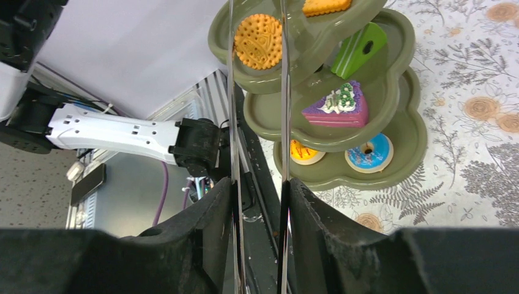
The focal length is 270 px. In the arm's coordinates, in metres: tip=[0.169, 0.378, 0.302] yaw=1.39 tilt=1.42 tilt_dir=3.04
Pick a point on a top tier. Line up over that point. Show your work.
Top tier: pixel (316, 32)
Going straight down, the gripper lands at: (359, 253)
Gap right in the picture ≈ 0.035 m (measured parallel to the ground, though from here the point appears left of the landing spot)
Gap up in the picture ≈ 0.158 m
Picture right, in the arm's axes = (cos(yaw), sin(yaw)) = (cos(1.39), sin(1.39)) = (0.180, 0.984)
Picture up, in the arm's axes = (-sin(yaw), cos(yaw)) = (-0.984, 0.180)
Move = gap right * picture right + gap up * picture up = 0.035 * (0.180, 0.984) + 0.158 * (-0.984, 0.180) = (-0.149, 0.063) m
Target = tip + move = (0.169, 0.378) + (-0.149, 0.063) = (0.020, 0.441) m
Length of the move = sqrt((-0.149)^2 + 0.063^2) = 0.162 m
Lined up to begin with (within 0.02 m)? 0.162 >= 0.02, so no
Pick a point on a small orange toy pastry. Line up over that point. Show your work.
Small orange toy pastry: pixel (305, 156)
Going straight down, the gripper lands at: (359, 253)
Gap right in the picture ≈ -0.055 m
Gap up in the picture ≈ 0.154 m
Picture right, in the arm's axes = (cos(yaw), sin(yaw)) = (cos(1.39), sin(1.39)) = (0.180, 0.984)
Picture up, in the arm's axes = (-sin(yaw), cos(yaw)) = (-0.984, 0.180)
Move = gap right * picture right + gap up * picture up = -0.055 * (0.180, 0.984) + 0.154 * (-0.984, 0.180) = (-0.161, -0.026) m
Target = tip + move = (0.169, 0.378) + (-0.161, -0.026) = (0.008, 0.352) m
Length of the move = sqrt((-0.161)^2 + (-0.026)^2) = 0.163 m
Lined up to begin with (within 0.02 m)? 0.163 >= 0.02, so no
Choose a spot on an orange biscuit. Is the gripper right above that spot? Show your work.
Orange biscuit: pixel (258, 33)
Going straight down, the gripper lands at: (359, 253)
Gap right in the picture ≈ 0.008 m (measured parallel to the ground, though from here the point appears left of the landing spot)
Gap up in the picture ≈ 0.101 m
Picture right, in the arm's axes = (cos(yaw), sin(yaw)) = (cos(1.39), sin(1.39)) = (0.180, 0.984)
Picture up, in the arm's axes = (-sin(yaw), cos(yaw)) = (-0.984, 0.180)
Move = gap right * picture right + gap up * picture up = 0.008 * (0.180, 0.984) + 0.101 * (-0.984, 0.180) = (-0.098, 0.026) m
Target = tip + move = (0.169, 0.378) + (-0.098, 0.026) = (0.071, 0.404) m
Length of the move = sqrt((-0.098)^2 + 0.026^2) = 0.101 m
Lined up (within 0.02 m)? 0.101 >= 0.02, so no
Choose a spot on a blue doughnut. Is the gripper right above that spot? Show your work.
Blue doughnut: pixel (368, 162)
Going straight down, the gripper lands at: (359, 253)
Gap right in the picture ≈ 0.040 m
Gap up in the picture ≈ 0.118 m
Picture right, in the arm's axes = (cos(yaw), sin(yaw)) = (cos(1.39), sin(1.39)) = (0.180, 0.984)
Picture up, in the arm's axes = (-sin(yaw), cos(yaw)) = (-0.984, 0.180)
Move = gap right * picture right + gap up * picture up = 0.040 * (0.180, 0.984) + 0.118 * (-0.984, 0.180) = (-0.109, 0.061) m
Target = tip + move = (0.169, 0.378) + (-0.109, 0.061) = (0.060, 0.439) m
Length of the move = sqrt((-0.109)^2 + 0.061^2) = 0.125 m
Lined up (within 0.02 m)? 0.125 >= 0.02, so no
